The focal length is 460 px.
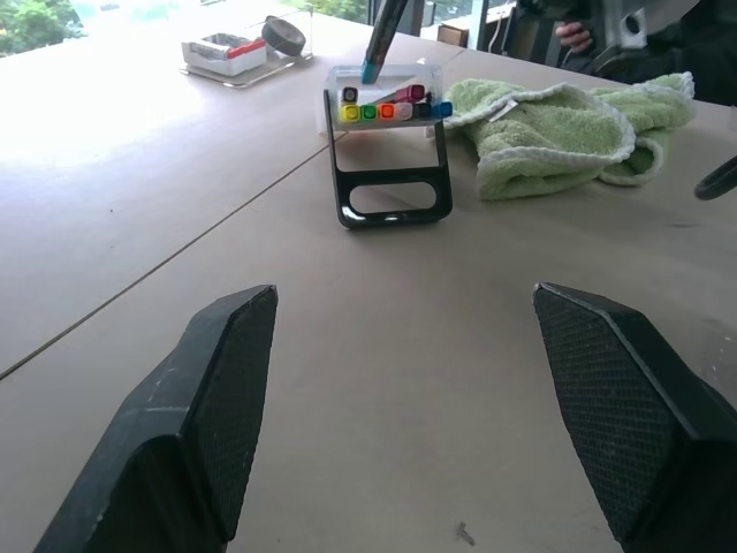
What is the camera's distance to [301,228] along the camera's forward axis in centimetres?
29.6

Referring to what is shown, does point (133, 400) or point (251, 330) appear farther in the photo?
point (251, 330)

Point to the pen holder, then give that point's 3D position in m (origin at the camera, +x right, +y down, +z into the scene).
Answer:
(389, 156), at (0.017, -0.097, 0.369)

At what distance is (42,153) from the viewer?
34.3 centimetres

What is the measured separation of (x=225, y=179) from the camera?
1.091 ft

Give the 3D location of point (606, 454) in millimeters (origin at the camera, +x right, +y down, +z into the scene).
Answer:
(38, 29, 73)

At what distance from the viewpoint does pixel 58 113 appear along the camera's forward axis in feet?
1.293

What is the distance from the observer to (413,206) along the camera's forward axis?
0.308 m

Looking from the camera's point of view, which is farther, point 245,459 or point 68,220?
point 68,220

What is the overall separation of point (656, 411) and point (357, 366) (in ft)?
0.531

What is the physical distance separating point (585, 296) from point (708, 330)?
8.47 inches

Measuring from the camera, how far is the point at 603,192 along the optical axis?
35.2cm

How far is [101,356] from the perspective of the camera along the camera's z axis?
0.213 metres

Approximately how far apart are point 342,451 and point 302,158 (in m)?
0.246

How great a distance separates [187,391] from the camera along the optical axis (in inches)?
2.42

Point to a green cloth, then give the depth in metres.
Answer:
(552, 128), 0.347 metres

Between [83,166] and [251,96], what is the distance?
0.178 metres

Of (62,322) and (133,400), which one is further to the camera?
(62,322)

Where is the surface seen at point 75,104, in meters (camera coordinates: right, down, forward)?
(-0.267, -0.157, 0.411)
